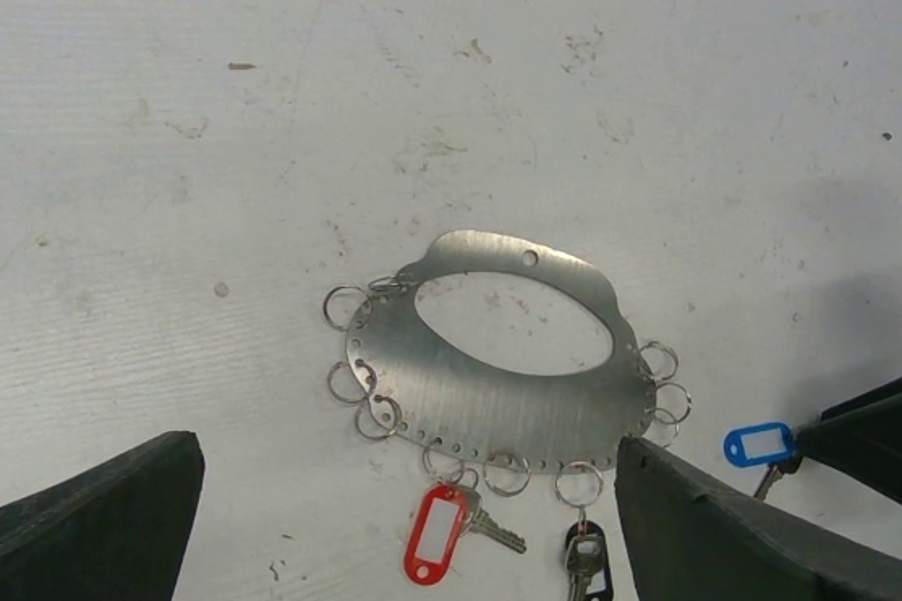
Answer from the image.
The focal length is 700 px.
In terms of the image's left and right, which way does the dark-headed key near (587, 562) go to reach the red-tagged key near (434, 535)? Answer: left
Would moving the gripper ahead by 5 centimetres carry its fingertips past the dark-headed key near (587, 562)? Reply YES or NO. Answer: NO
